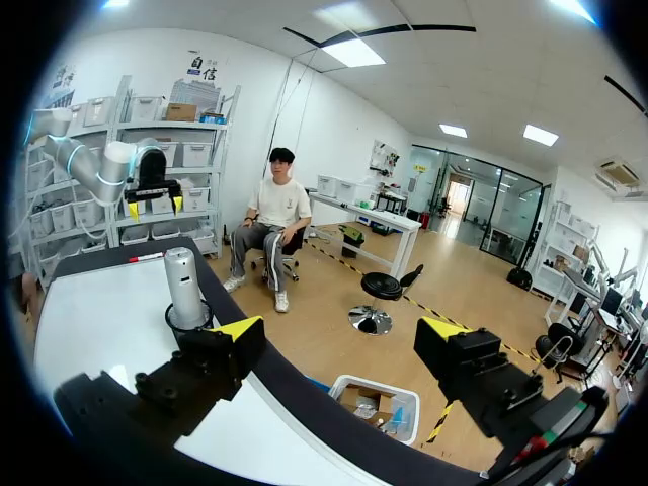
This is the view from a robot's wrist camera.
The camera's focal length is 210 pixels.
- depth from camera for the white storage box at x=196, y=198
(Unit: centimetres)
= 167.2
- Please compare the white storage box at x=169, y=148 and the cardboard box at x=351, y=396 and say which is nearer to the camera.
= cardboard box
